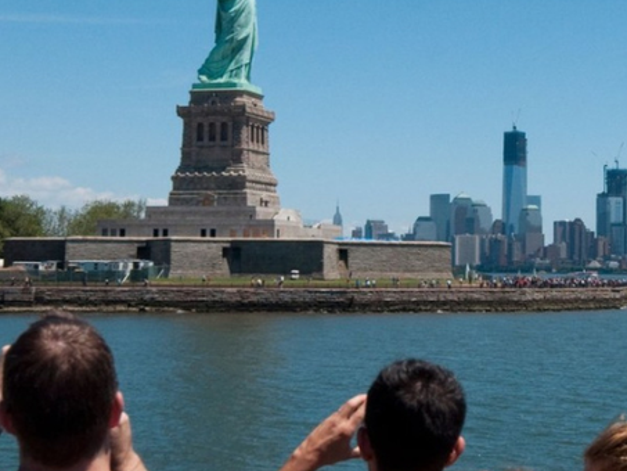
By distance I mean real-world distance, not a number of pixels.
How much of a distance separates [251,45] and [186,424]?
138ft

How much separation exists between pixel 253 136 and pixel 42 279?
1228 centimetres

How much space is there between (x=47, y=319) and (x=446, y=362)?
30.8m

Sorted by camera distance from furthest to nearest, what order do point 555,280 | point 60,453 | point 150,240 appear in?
point 555,280
point 150,240
point 60,453

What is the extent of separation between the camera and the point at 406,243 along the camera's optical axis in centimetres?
6196

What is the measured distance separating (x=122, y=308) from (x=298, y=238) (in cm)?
1004

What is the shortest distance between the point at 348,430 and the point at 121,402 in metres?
0.67

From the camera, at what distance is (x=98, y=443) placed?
11.5 feet

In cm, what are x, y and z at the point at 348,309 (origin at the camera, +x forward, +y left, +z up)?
(5307, -143, -307)

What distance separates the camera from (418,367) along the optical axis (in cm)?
366

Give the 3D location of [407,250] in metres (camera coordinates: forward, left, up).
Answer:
(62.42, -4.59, -0.71)

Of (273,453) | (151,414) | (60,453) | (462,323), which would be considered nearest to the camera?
(60,453)

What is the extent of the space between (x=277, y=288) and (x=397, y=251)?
1046 cm

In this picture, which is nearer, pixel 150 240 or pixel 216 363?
pixel 216 363

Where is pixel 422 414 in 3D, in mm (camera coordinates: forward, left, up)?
(3587, -307, -504)

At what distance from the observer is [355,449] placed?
399 cm

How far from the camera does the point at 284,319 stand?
4851 cm

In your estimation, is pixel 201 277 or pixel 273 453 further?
pixel 201 277

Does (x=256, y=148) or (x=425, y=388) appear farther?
(x=256, y=148)

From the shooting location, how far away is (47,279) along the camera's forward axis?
185ft

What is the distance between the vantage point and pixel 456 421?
3639mm

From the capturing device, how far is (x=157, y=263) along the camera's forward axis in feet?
191

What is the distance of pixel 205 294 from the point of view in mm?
52005
